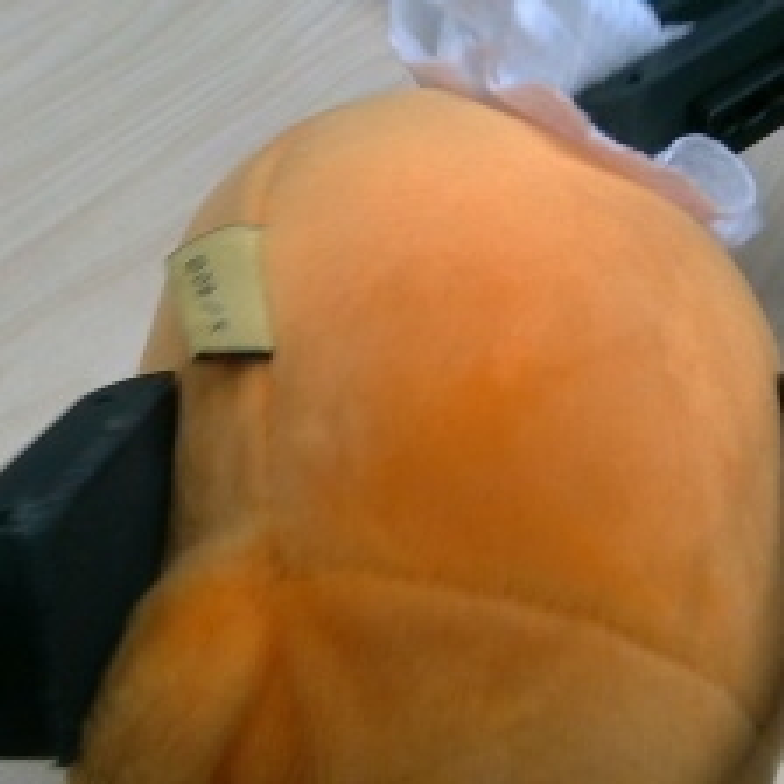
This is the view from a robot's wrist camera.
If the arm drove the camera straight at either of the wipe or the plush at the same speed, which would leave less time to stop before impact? the plush
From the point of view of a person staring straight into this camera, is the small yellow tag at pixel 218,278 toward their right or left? right
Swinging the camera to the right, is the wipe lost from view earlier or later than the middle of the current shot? later
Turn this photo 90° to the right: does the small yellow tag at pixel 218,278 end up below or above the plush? above
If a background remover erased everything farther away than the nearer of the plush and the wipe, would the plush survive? yes
